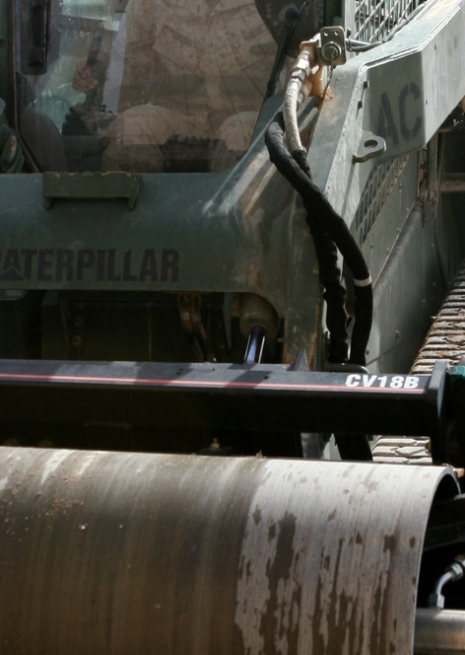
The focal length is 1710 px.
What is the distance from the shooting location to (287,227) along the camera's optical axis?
174 inches

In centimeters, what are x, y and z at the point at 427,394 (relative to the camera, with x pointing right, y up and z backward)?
(44, -15, -392)

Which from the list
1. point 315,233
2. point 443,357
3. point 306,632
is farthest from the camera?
point 443,357

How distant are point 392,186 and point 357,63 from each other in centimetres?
52

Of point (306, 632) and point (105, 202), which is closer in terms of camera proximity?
point (306, 632)

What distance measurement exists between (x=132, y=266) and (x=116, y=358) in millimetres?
431

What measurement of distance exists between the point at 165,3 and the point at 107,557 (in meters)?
2.04

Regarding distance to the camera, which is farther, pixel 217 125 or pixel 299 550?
pixel 217 125

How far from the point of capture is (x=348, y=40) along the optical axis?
16.4ft

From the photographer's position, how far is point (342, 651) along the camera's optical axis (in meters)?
3.53

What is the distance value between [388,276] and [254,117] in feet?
2.10

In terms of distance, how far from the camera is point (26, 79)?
518 centimetres

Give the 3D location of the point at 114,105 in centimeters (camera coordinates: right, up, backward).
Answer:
(-35, 66, -513)

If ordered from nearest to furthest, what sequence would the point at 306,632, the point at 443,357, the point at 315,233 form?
the point at 306,632 → the point at 315,233 → the point at 443,357

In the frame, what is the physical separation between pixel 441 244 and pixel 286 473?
2348 mm

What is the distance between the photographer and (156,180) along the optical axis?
15.3 ft

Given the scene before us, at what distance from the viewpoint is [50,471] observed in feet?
12.5

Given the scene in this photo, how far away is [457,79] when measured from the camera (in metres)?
5.18

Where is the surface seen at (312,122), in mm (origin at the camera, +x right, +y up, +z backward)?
(214, 544, -4592)

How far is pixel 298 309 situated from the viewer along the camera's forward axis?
14.4ft

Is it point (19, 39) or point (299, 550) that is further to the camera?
point (19, 39)

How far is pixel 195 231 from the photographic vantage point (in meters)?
4.47

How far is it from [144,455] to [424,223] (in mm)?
2034
